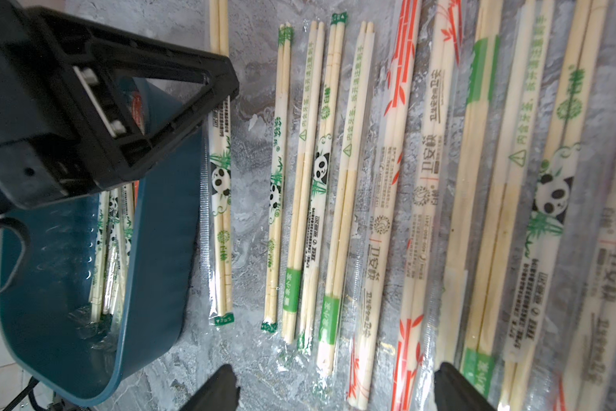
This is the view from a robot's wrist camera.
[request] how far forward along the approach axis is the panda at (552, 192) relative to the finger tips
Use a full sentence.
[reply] To be level with the panda at (552, 192), the gripper must still advance 4.3 cm.
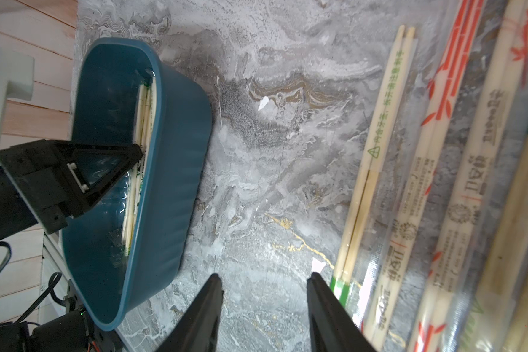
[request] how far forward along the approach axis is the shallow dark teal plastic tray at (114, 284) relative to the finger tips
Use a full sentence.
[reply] To be level with the shallow dark teal plastic tray at (114, 284), the gripper must still advance 8.3 cm.
